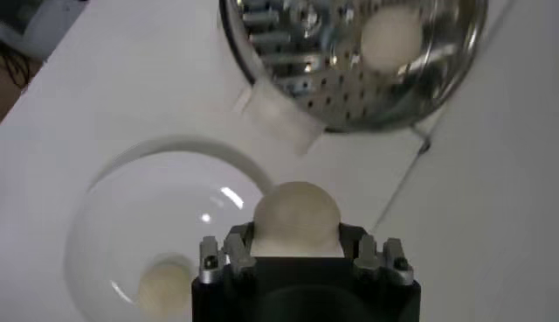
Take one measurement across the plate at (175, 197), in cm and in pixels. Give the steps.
True size ≈ 28.4 cm
Opposite edges: (74, 301), (216, 159)
Size in the image = √((216 - 74)² + (301 - 159)²) = 201 px
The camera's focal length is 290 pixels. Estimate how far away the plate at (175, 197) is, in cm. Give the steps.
Distance from the camera = focal length × true size / size in the image = 290 × 28.4 / 201 = 41.0 cm
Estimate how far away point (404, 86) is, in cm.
35.4
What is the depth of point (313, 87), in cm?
35.0
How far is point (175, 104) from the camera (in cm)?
43.9
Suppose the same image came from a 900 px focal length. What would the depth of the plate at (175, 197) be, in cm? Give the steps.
Distance from the camera = focal length × true size / size in the image = 900 × 28.4 / 201 = 127.2 cm
